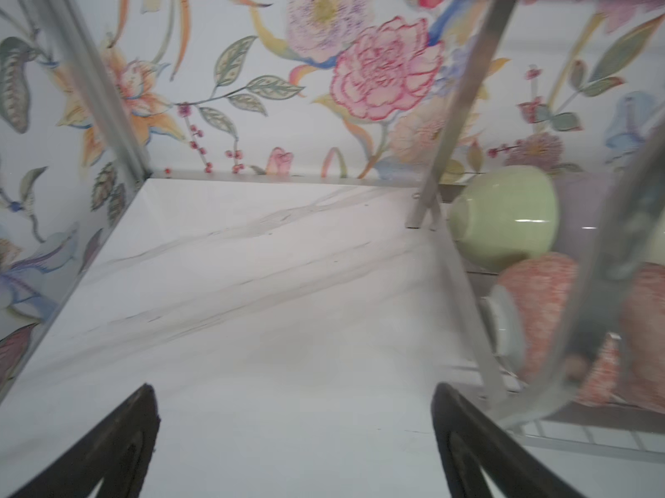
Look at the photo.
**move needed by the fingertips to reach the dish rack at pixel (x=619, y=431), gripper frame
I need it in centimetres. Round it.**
Right 31 cm, then down 18 cm, then forward 10 cm.

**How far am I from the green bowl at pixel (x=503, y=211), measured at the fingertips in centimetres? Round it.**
29 cm.

